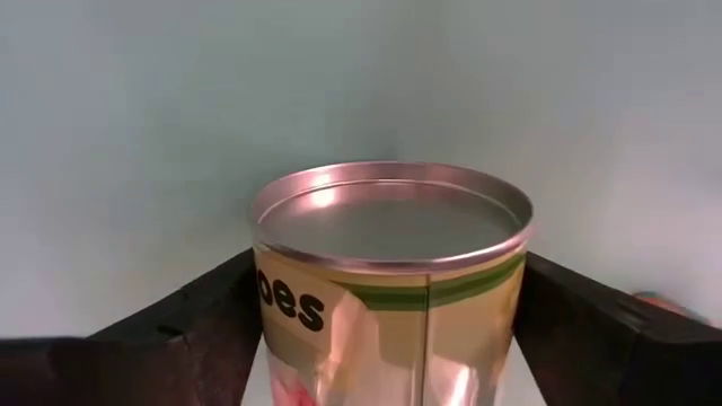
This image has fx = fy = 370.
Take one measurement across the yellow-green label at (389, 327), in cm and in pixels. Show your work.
Physical size ≈ 5.6 cm
Edges: (264, 327), (510, 328)
Size in pixels = √((510 - 264)² + (328 - 327)²) = 246 px
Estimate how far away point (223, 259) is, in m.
0.133
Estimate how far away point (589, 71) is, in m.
0.139
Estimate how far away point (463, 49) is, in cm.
12.7
